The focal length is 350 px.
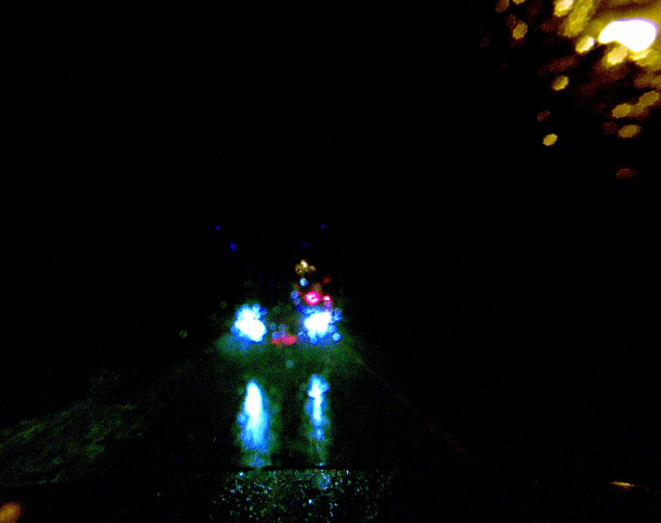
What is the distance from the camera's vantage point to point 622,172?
1172 cm

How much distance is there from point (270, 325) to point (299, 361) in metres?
1.13

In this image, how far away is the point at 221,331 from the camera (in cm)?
1324

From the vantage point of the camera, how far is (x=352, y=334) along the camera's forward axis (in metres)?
12.6

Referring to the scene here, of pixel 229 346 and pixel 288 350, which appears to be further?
pixel 229 346

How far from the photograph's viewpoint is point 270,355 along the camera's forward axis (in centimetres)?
719

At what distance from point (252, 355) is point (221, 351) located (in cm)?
267

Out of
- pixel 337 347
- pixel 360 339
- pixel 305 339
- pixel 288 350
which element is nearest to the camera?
pixel 288 350

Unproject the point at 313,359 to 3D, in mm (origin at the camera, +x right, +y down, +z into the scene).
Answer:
(-387, 2326, 8159)

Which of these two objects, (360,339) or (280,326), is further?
(360,339)

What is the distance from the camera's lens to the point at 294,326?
7.49 metres

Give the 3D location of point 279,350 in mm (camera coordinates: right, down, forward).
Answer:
(-1109, 1958, 7536)

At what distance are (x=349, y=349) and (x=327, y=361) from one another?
1.71 meters

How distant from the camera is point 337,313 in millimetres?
22664

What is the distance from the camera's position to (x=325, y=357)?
8434 millimetres

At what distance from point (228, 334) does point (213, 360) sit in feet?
14.0

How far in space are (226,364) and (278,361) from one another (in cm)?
120

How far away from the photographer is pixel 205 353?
881 cm

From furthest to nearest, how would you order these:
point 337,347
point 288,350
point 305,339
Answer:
point 337,347 → point 305,339 → point 288,350

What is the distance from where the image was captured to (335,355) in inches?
341

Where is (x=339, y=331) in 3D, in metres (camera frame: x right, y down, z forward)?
(0.37, 2.65, 13.32)

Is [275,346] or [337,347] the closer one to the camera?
[275,346]

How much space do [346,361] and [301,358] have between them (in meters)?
1.03
